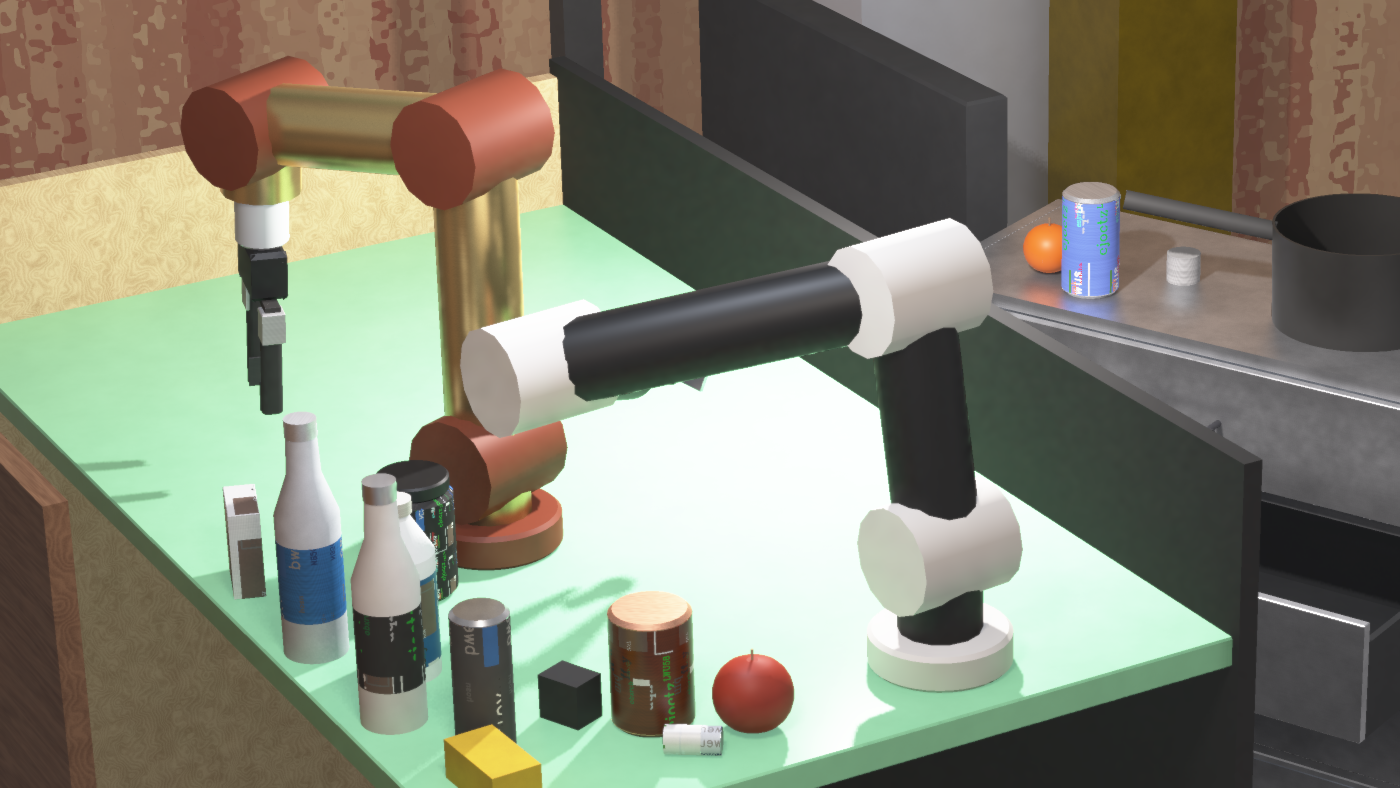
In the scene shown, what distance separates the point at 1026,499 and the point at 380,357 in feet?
2.58

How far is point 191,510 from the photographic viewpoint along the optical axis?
387.3 centimetres

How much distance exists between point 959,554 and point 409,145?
0.64 metres

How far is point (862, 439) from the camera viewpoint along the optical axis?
156.98 inches

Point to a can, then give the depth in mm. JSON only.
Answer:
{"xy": [482, 666], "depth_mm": 3338}

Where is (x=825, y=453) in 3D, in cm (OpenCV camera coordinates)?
(12.7, 6.0, 395.8)

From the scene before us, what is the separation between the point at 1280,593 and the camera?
4.49 metres

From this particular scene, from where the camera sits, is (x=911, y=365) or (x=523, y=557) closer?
(x=911, y=365)

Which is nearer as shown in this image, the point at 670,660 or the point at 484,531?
the point at 670,660

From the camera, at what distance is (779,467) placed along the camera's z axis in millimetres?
3929

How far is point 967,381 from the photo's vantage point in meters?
3.88

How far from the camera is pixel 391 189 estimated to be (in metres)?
4.53

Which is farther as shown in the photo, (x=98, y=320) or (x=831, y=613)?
(x=98, y=320)

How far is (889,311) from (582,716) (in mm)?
447

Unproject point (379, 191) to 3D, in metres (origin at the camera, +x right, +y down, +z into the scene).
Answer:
(-0.371, -0.234, 4.523)

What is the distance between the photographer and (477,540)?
3713 mm

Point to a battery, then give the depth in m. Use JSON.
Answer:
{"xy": [692, 740], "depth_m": 3.361}

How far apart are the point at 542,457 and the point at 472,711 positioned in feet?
1.43

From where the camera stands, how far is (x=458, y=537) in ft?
12.20
